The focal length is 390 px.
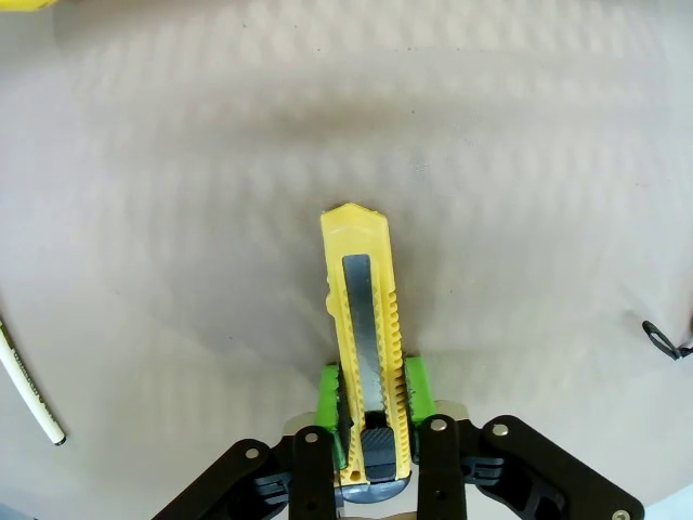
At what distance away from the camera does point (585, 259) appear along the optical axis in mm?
146

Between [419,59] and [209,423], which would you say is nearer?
[419,59]

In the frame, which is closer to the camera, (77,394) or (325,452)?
(325,452)

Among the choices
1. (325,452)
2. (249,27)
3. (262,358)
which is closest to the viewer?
(325,452)

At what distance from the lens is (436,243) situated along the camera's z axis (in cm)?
14.3

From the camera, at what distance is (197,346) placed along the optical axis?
0.158 metres

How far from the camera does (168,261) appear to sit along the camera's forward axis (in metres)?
0.145

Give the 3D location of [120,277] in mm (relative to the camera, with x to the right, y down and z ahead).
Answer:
(-98, 1, 147)

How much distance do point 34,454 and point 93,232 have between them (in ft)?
0.642

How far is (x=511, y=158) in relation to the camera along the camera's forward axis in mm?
132

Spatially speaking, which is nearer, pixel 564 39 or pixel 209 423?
pixel 564 39

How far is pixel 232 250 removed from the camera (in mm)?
144

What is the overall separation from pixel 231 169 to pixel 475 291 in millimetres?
105

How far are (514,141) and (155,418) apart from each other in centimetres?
20.6

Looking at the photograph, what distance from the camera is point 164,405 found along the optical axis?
170 millimetres

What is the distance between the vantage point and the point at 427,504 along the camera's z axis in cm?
7.6

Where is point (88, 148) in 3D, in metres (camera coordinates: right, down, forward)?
(-0.107, -0.052, 0.128)

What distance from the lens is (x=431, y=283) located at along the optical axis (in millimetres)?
149

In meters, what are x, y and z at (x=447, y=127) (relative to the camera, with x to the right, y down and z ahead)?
(0.034, -0.053, 0.129)

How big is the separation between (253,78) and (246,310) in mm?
88

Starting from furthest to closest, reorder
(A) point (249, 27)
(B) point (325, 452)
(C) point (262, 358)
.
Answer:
1. (C) point (262, 358)
2. (A) point (249, 27)
3. (B) point (325, 452)

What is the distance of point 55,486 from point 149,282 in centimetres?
21.9

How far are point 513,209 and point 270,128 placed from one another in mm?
95
